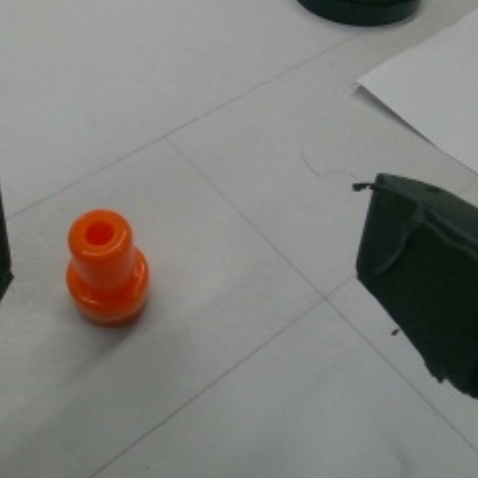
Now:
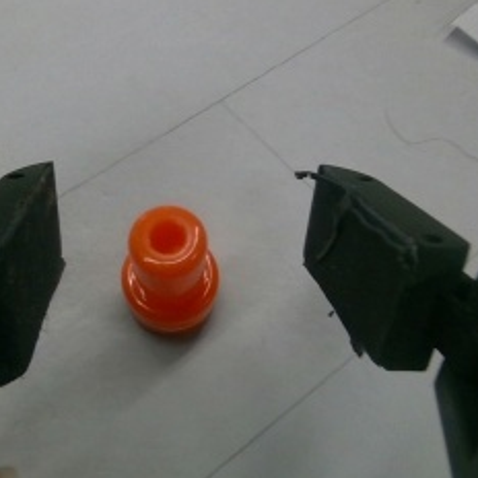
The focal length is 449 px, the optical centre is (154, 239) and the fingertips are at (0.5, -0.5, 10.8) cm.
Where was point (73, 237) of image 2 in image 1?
[29, 245]
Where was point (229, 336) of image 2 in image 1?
[159, 328]
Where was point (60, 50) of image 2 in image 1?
[31, 90]
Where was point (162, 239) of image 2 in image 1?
[95, 235]
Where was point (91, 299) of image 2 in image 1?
[42, 296]
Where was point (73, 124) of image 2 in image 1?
[37, 152]
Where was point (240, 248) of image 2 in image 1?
[173, 256]
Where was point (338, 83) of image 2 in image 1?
[264, 125]
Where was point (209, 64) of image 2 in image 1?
[157, 106]
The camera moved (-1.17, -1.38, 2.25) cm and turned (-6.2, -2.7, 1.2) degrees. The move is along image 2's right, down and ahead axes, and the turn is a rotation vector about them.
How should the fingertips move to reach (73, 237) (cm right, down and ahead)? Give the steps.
Match in image 1: (29, 245)
Lens distortion: small
With the camera's turn undone = (29, 245) rotated by (6.2, 2.7, -1.2) degrees = (51, 199)
Shift in y = 199 − 237 = -38 px
Pixels from centre = 199 − 239 = -40 px
Depth = (focal length × move down − pixels from centre × move ahead) ÷ shift = (449 × (-1.38) − (-40) × 2.25) ÷ (-38) = (-619.62 − (-90)) ÷ (-38) = -529.62 ÷ (-38) = 13.9 cm
Right of the camera = (x − centre x) × depth ÷ focal length = (73 − 154) × 13.9 ÷ 449 = -2.5 cm
Down from the camera = (y − centre y) × depth ÷ focal length = (237 − 239) × 13.9 ÷ 449 = -0.1 cm
Offset = (right, down, depth) − fingertips = (-2.5, -0.1, 13.9) − (0.5, -0.5, 10.8) = (-3.0, 0.4, 3.1) cm
Would the fingertips close on that exact spot? no
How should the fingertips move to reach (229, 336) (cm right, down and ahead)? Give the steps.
Match in image 1: (159, 328)
Lens distortion: small
With the camera's turn undone = (159, 328) rotated by (6.2, 2.7, -1.2) degrees = (181, 278)
Shift in y = 278 − 336 = -58 px
Pixels from centre = 278 − 239 = 39 px
Depth = (focal length × move down − pixels from centre × move ahead) ÷ shift = (449 × (-1.38) − 39 × 2.25) ÷ (-58) = (-619.62 − 87.75) ÷ (-58) = -707.37 ÷ (-58) = 12.2 cm
Right of the camera = (x − centre x) × depth ÷ focal length = (229 − 154) × 12.2 ÷ 449 = 2.0 cm
Down from the camera = (y − centre y) × depth ÷ focal length = (336 − 239) × 12.2 ÷ 449 = 2.6 cm
Offset = (right, down, depth) − fingertips = (2.0, 2.6, 12.2) − (0.5, -0.5, 10.8) = (1.5, 3.1, 1.4) cm
Would the fingertips close on that exact spot? no
